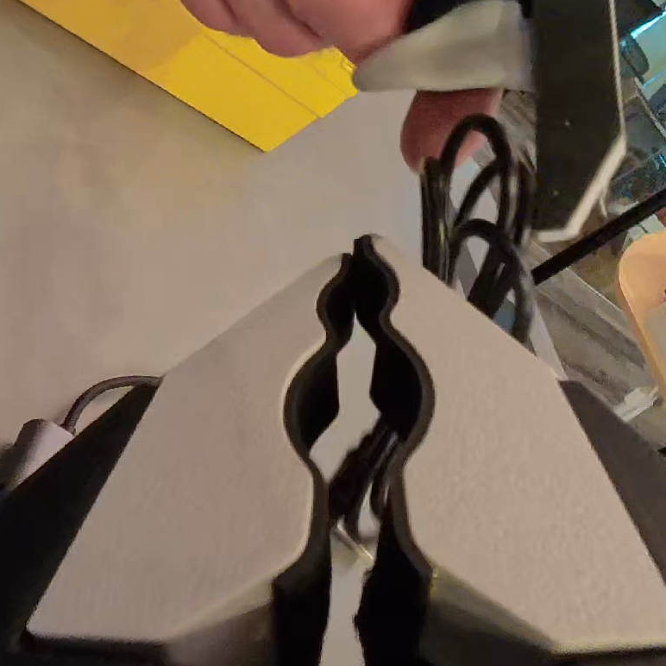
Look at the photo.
What's the camera depth reading for the point at (14, 162)? Answer: 32.2 cm
closer one? the point at (220, 572) / the point at (385, 112) Answer: the point at (220, 572)
Depth of the point at (543, 435) from the viewer? Answer: 8.6 cm
The point at (257, 393) and the point at (540, 562): which one is nearer to the camera? Answer: the point at (540, 562)
I'm wondering how far the point at (574, 636) is from the point at (14, 162). Answer: 32.6 cm
What's the camera's distance to the point at (574, 636)? Answer: 6.4 cm
